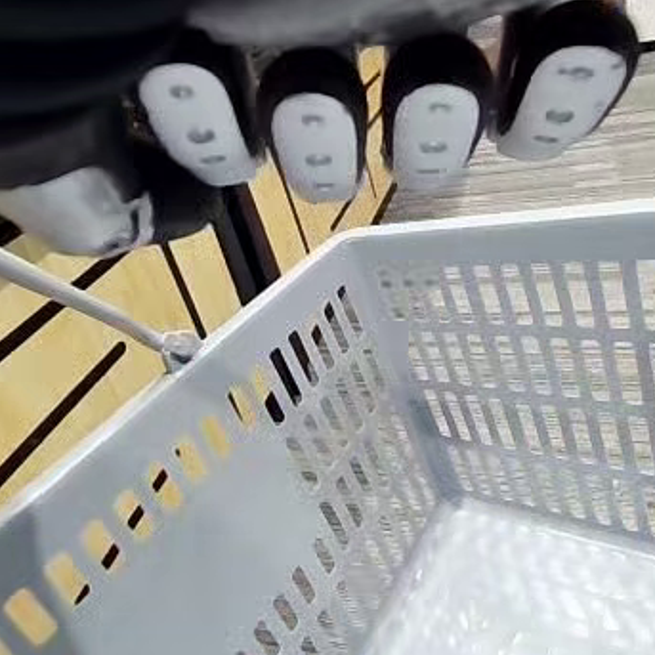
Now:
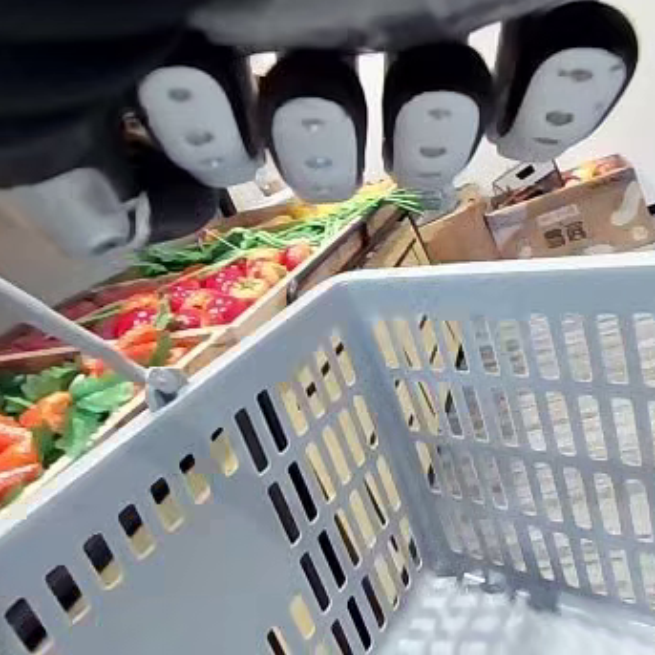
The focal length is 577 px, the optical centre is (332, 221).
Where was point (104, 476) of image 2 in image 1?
moved
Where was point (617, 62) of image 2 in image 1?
on the gripper
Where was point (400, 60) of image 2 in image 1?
on the gripper
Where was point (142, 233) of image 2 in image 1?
on the gripper
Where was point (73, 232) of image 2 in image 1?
on the gripper
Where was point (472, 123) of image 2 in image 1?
on the gripper
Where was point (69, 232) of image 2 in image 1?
on the gripper
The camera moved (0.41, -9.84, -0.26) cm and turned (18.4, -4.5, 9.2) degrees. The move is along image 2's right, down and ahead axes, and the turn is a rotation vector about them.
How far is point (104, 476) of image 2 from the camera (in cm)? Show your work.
Match in image 1: it moved, so can't triangulate
Depth by eye ≈ 21.4 cm
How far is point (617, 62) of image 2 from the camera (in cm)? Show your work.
Match in image 1: it moves with the camera, so can't triangulate
Depth by eye ≈ 7.5 cm
